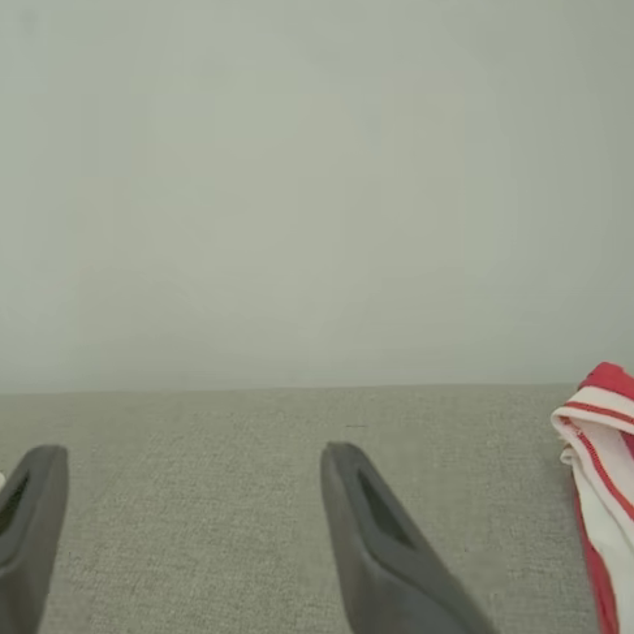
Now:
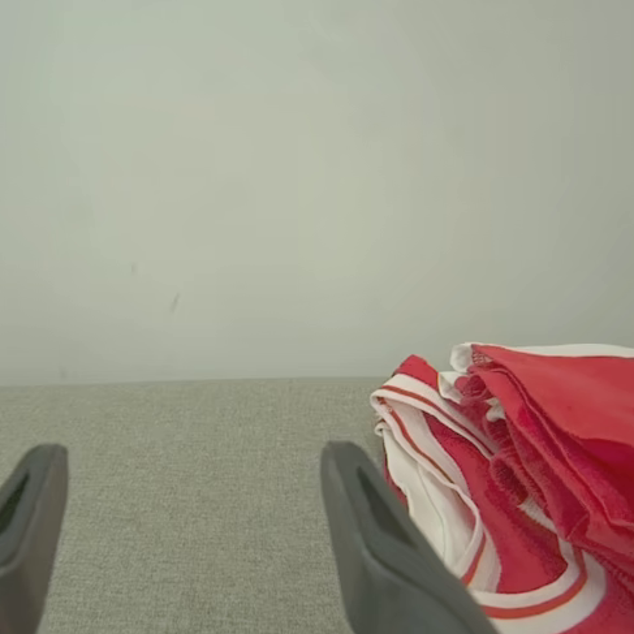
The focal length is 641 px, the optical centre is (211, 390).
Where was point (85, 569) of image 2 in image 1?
[218, 606]
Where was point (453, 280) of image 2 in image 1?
[632, 271]
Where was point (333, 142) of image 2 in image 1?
[490, 116]
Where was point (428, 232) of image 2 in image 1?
[603, 215]
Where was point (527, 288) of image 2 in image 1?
out of view
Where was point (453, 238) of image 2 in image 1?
out of view
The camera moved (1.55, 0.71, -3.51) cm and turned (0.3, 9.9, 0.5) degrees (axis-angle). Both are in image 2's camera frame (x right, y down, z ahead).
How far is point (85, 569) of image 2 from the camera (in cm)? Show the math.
Match in image 1: (218, 606)
Lens distortion: small
Corrected for the turn = (218, 606) rotated by (-0.3, -9.9, -0.5) degrees = (108, 613)
Parallax in y = 613 − 569 = 44 px
Pixels from centre = 613 − 390 = 223 px
Depth = (focal length × move down − pixels from centre × move ahead) ÷ parallax = (641 × 0.71 − 223 × (-3.51)) ÷ 44 = (455.11 − (-782.73)) ÷ 44 = 1237.84 ÷ 44 = 28.1 cm
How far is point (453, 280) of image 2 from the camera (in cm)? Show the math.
Match in image 1: (632, 271)
Lens distortion: too large to triangulate
Depth ≈ 52.6 cm
